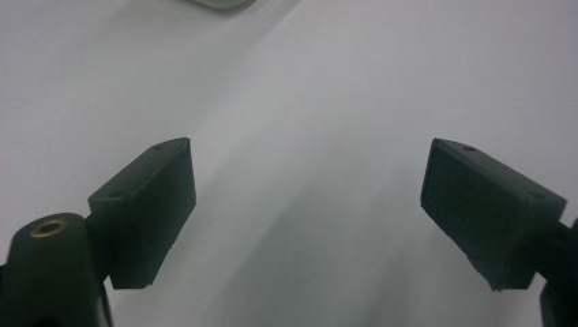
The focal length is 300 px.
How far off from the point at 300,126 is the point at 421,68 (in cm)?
7.0

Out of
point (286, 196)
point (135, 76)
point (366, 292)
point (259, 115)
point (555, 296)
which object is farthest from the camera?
point (135, 76)

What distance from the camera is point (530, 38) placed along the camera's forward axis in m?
0.15

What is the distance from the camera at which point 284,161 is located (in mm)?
139

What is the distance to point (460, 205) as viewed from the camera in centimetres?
8.2

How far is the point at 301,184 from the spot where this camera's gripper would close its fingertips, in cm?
2.0

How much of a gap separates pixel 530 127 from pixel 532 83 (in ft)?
0.08

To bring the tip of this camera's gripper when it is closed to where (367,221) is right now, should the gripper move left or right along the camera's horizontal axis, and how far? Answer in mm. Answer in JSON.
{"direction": "right", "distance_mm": 21}

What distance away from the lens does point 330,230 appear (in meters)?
0.12

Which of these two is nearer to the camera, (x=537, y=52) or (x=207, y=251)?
(x=207, y=251)

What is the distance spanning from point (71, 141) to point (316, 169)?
0.480ft

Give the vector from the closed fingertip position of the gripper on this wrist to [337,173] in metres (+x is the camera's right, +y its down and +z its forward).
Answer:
(0.011, -0.002, 0.019)

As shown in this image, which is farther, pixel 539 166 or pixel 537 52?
pixel 537 52

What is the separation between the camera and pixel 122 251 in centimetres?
6.9

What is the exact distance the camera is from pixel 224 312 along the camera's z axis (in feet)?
0.36

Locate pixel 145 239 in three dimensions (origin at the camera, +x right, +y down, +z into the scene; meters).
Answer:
(-0.035, 0.019, 0.072)

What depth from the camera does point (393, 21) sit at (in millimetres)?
173

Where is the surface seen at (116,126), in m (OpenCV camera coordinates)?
(-0.100, -0.022, 0.171)

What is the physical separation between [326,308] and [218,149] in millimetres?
88

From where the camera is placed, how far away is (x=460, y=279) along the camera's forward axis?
0.337 feet

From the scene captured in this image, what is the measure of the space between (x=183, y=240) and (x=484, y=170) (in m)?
0.11

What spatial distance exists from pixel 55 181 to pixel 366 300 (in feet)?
0.55

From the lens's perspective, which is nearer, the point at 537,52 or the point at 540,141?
the point at 540,141

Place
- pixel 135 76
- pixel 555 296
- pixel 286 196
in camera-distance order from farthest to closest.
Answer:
1. pixel 135 76
2. pixel 286 196
3. pixel 555 296

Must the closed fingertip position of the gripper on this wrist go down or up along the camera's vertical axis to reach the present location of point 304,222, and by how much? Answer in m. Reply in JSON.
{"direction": "down", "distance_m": 0.018}

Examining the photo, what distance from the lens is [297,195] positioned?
0.424 ft

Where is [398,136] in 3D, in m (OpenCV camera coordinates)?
(0.051, -0.012, 0.135)
